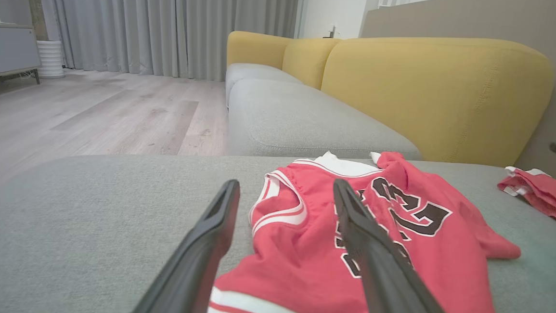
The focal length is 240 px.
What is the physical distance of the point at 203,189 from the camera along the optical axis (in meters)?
0.297

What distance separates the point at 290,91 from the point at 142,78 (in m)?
2.508

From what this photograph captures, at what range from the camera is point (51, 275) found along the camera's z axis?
0.172 m

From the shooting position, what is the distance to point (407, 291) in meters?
0.058

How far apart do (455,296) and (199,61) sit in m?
3.659

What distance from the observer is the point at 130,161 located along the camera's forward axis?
0.362m

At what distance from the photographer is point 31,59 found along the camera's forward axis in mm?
1997

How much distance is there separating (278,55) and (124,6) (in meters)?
1.995

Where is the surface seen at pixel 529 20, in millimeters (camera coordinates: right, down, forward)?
(839, -456, 725)

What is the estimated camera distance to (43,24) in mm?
2285

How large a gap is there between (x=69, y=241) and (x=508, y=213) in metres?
0.536

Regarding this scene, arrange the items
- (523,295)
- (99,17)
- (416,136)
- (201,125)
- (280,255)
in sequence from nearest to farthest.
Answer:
(280,255) → (523,295) → (416,136) → (201,125) → (99,17)

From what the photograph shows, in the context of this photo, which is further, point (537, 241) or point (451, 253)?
point (537, 241)

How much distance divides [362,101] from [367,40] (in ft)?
1.179

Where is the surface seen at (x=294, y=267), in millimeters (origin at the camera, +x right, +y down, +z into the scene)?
(12, 84, 172)

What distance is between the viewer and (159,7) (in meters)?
2.966

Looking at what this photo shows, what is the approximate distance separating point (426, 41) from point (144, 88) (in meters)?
2.502

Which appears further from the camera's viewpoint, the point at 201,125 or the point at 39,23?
the point at 39,23

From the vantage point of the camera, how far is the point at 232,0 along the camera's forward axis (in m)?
3.106

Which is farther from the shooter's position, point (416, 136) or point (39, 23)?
point (39, 23)

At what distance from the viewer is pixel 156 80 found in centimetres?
290.2

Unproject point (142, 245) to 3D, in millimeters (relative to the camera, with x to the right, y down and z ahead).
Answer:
(-120, 79, 206)

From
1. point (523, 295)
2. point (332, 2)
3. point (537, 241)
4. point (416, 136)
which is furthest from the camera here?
point (332, 2)
